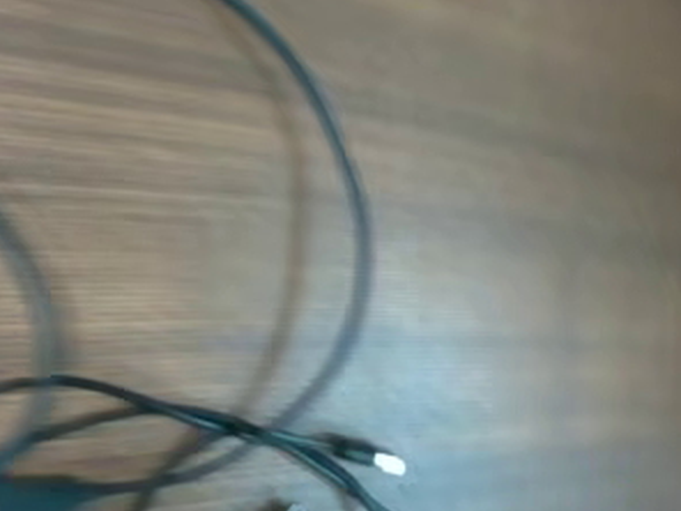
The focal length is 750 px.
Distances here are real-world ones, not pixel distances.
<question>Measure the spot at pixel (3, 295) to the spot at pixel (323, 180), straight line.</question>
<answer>132 mm.</answer>
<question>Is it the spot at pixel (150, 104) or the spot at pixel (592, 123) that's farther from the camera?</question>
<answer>The spot at pixel (592, 123).</answer>
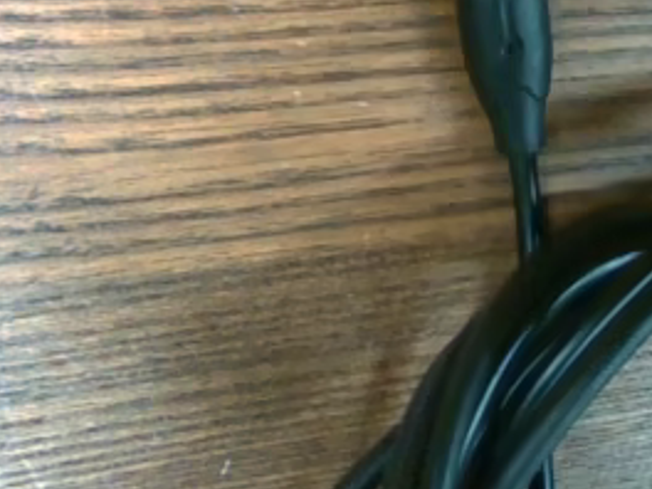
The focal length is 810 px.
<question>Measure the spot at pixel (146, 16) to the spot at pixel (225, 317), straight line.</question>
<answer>37 mm.</answer>
